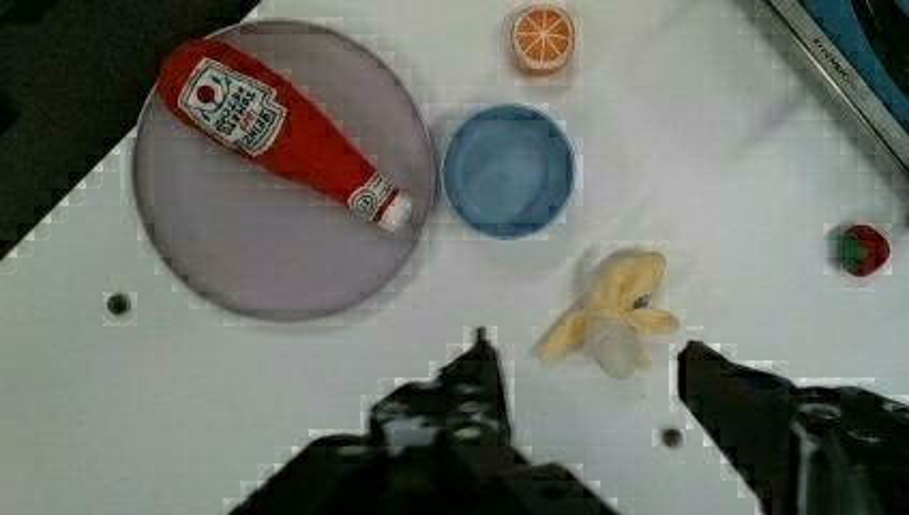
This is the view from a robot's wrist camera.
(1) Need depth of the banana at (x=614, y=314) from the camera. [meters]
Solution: 0.551 m
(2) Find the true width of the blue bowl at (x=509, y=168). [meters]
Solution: 0.105 m
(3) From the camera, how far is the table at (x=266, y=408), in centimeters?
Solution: 56.4 cm
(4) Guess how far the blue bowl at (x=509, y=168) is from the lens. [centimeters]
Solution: 55.1 cm
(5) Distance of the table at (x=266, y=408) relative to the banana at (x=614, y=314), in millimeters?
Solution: 305 mm
